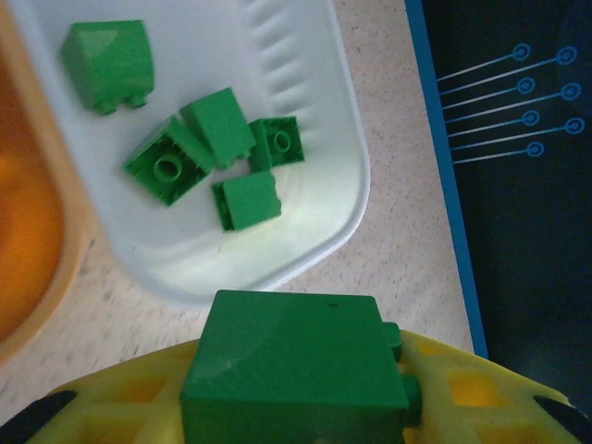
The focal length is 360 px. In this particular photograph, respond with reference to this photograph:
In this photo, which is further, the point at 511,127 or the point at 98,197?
the point at 511,127

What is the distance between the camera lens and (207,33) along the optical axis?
0.738 feet

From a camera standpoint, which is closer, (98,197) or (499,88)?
(98,197)

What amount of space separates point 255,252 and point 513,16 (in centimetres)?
39.7

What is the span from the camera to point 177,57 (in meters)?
0.210

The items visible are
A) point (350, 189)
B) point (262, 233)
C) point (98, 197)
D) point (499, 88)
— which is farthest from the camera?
point (499, 88)

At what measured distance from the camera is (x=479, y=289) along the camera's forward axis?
0.525 meters

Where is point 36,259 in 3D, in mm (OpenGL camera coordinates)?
(-95, -14, -130)

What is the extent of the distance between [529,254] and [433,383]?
1.600 feet

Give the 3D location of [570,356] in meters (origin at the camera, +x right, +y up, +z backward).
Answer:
(0.365, -0.180, -0.474)

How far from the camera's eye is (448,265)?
45.0cm

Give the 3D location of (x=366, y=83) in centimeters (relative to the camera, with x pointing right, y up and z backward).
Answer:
(6.8, 13.3, -34.7)

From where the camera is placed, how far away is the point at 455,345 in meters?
0.454

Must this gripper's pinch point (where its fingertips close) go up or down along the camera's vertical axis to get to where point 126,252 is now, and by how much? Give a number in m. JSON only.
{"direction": "up", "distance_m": 0.023}

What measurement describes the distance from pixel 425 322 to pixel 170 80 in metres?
0.354

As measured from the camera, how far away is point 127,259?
0.415 feet

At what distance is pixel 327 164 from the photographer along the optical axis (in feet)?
0.798

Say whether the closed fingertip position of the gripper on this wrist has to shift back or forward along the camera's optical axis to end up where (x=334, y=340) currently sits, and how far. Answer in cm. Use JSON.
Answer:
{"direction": "back", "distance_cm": 2.4}

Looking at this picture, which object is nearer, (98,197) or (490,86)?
(98,197)

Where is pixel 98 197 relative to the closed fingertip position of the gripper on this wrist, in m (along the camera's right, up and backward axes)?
(-0.068, 0.042, -0.029)

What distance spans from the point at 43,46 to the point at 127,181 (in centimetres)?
8.3

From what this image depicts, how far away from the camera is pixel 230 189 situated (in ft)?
0.705

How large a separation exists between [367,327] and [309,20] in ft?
0.675

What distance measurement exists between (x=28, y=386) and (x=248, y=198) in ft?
0.464

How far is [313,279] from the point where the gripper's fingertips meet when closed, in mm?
193

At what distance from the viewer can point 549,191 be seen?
1.392 feet

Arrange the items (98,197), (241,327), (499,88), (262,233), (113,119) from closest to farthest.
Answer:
1. (241,327)
2. (98,197)
3. (113,119)
4. (262,233)
5. (499,88)
